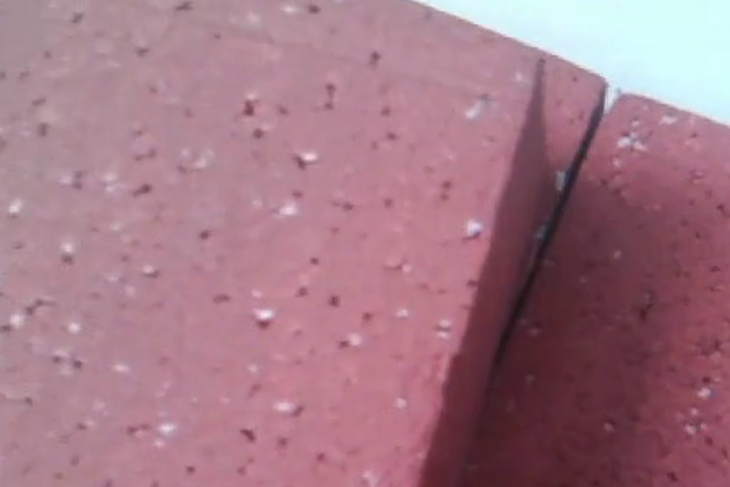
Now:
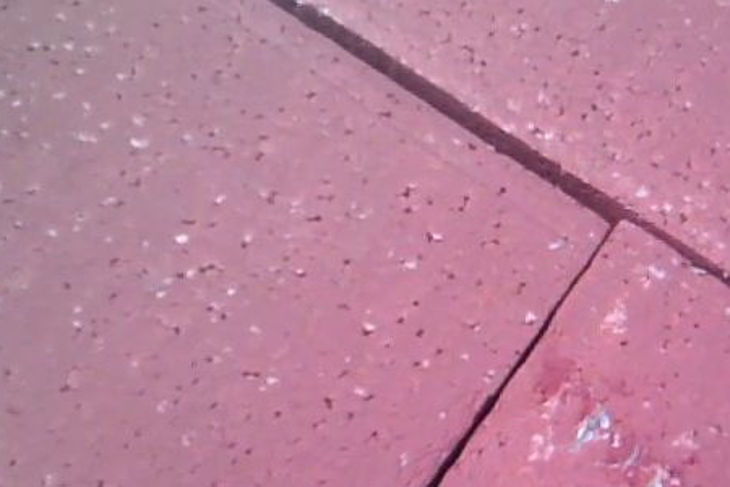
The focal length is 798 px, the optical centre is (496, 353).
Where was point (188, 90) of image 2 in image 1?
out of view
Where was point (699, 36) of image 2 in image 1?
out of view
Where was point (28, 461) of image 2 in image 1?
out of view
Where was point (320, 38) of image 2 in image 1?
out of view
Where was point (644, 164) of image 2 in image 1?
out of view
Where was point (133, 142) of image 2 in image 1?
out of view
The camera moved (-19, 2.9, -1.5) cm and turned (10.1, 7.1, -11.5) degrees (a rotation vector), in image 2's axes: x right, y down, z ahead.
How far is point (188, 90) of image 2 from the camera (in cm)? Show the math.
Match in image 1: out of view, so can't triangulate
Depth by eye: about 17.8 cm
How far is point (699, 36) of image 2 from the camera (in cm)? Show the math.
Match in image 1: out of view, so can't triangulate
Depth by eye: about 19.1 cm
